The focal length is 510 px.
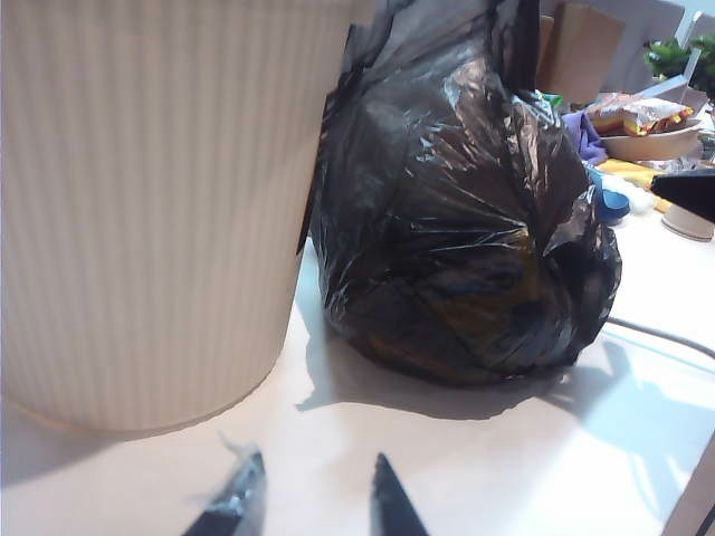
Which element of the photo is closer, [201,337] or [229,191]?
[229,191]

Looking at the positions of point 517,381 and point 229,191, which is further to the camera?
point 517,381

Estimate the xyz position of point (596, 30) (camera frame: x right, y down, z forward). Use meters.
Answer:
(0.544, -0.568, 1.211)

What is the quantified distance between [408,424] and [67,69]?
27.1cm

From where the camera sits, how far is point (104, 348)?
25.4cm

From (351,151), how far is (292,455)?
0.228 m

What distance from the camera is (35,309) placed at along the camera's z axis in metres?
0.240

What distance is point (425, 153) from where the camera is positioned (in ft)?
1.100

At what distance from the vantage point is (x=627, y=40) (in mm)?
1585

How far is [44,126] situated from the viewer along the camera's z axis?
0.619ft

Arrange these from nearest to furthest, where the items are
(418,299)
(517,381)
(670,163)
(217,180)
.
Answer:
(217,180) → (418,299) → (517,381) → (670,163)

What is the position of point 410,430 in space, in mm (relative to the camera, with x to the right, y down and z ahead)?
(29, 106, 335)

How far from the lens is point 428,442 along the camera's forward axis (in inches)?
12.95

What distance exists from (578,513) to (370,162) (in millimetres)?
265

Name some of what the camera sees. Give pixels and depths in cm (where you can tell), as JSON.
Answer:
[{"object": "thin cable", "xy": [659, 334]}, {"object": "purple cloth", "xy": [581, 127], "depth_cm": 93.1}, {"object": "bag", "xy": [458, 223], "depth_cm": 31.9}, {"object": "can", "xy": [135, 201], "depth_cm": 21.3}]

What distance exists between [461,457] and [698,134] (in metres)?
0.826

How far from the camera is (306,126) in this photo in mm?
247

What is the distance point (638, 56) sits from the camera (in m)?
1.708
